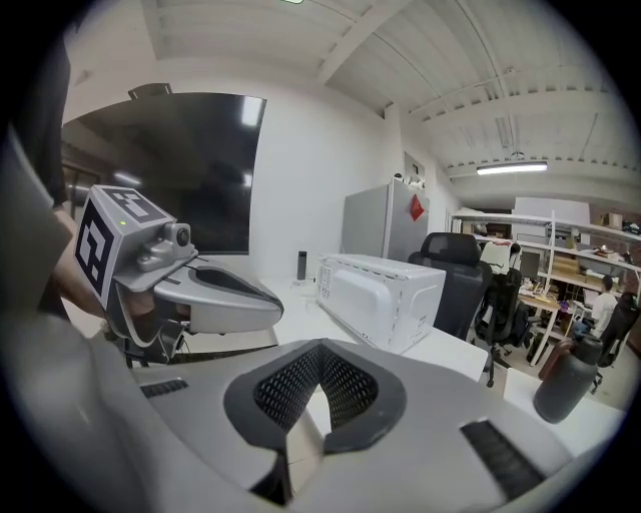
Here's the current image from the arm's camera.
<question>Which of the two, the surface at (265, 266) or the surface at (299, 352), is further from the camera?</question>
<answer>surface at (265, 266)</answer>
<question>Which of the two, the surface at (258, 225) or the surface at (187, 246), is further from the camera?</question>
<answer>surface at (258, 225)</answer>
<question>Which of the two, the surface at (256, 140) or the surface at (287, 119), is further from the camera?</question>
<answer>surface at (287, 119)</answer>
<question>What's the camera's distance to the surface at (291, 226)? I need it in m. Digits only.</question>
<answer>1.182</answer>
